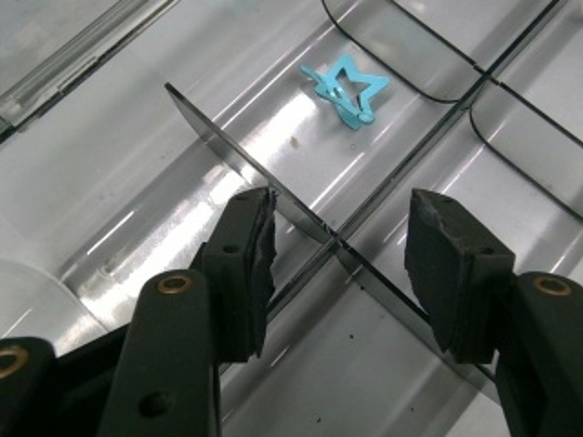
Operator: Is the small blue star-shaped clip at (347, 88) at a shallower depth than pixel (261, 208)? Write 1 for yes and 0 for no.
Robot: 0
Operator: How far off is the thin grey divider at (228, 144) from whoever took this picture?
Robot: Roughly 10.2 cm
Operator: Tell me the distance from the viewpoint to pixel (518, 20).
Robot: Roughly 13.1 cm
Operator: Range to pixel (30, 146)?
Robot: Roughly 13.0 cm
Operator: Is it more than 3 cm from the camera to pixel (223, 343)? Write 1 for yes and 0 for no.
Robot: 1
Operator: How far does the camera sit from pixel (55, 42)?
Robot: Roughly 14.0 cm
